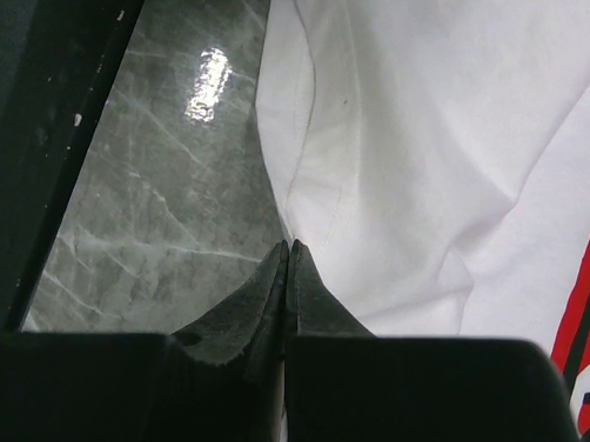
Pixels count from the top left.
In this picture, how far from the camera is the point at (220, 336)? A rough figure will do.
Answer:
8 centimetres
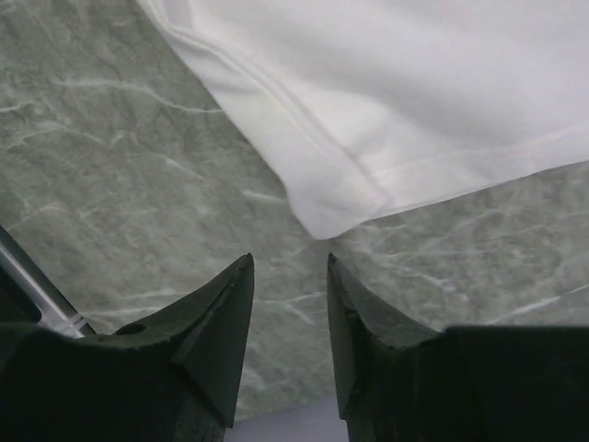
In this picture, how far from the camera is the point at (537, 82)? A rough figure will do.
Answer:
18 centimetres
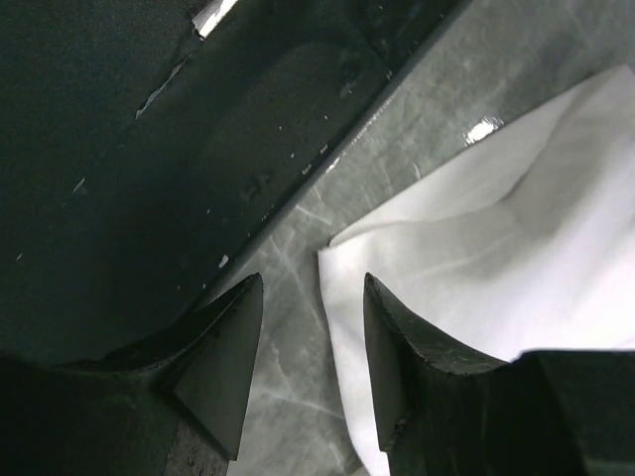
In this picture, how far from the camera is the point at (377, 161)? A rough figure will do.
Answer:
17 centimetres
